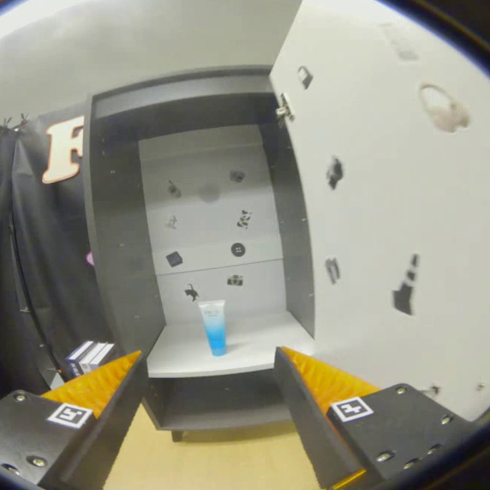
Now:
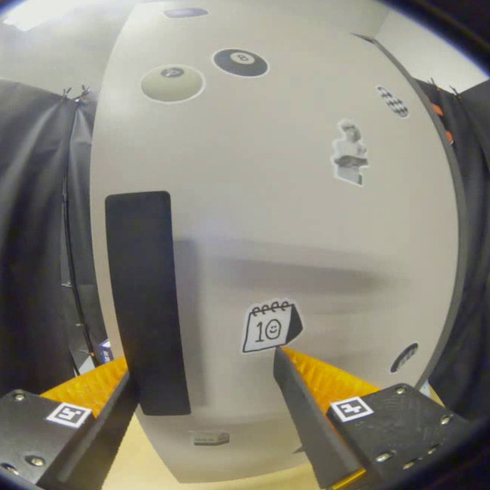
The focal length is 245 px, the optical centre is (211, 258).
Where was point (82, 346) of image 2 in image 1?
[48, 364]
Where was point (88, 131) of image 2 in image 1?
[29, 161]
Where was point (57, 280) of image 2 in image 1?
[16, 307]
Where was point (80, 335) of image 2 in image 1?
[44, 355]
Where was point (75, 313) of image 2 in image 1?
[37, 335]
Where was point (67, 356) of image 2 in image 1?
[37, 374]
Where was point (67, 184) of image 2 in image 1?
[13, 216]
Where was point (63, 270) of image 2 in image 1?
[19, 296]
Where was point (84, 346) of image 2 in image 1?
[50, 364]
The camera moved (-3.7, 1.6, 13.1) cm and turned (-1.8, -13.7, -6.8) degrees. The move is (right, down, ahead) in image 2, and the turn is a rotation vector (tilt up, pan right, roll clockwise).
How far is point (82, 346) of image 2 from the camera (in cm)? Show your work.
Match in image 1: (48, 364)
Lens distortion: too large to triangulate
Depth ≈ 84.7 cm
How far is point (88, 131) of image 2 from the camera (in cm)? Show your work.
Match in image 1: (29, 161)
Lens distortion: too large to triangulate
Depth ≈ 72.4 cm
